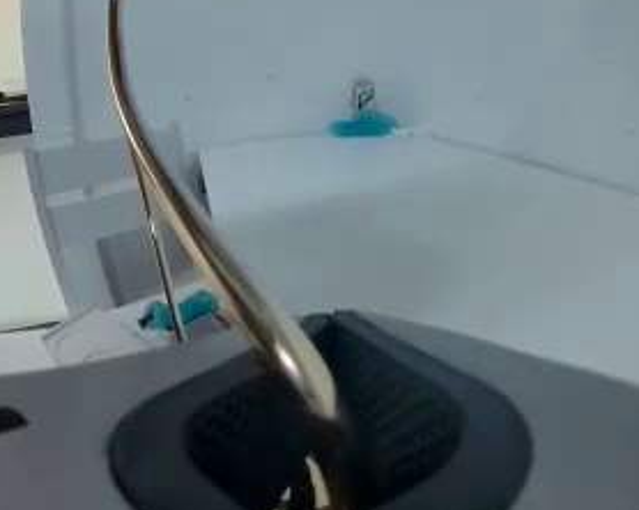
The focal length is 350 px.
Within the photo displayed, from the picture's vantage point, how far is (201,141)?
2.849ft

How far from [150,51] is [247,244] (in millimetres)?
671

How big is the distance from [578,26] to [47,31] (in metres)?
1.130

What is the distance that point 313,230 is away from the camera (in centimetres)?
42.4

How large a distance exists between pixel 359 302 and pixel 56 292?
139.4 cm

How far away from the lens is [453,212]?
440mm

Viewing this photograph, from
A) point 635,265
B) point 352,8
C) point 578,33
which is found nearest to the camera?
point 635,265

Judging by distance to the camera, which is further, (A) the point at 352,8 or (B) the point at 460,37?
(A) the point at 352,8

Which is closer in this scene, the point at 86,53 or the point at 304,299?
the point at 304,299

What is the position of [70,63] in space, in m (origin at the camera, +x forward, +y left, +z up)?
(0.646, 0.617, 0.422)

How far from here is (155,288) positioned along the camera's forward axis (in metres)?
1.001

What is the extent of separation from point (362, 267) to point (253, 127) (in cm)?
70.1

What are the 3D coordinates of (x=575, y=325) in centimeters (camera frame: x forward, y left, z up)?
(24.2, -19.6, -6.5)

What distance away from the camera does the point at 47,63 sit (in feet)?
2.029

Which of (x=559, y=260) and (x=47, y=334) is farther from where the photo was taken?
(x=47, y=334)

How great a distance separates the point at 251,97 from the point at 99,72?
0.404 metres

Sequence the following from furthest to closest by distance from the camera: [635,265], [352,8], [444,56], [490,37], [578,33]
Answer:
[352,8] → [444,56] → [490,37] → [578,33] → [635,265]

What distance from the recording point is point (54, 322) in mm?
1258

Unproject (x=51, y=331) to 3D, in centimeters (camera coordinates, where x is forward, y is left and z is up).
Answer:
(62.5, 53.0, -18.4)

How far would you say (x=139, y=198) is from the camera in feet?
2.495

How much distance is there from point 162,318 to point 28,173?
1.361 ft

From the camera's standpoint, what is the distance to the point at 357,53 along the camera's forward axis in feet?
2.953

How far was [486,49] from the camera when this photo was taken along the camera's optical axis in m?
0.608
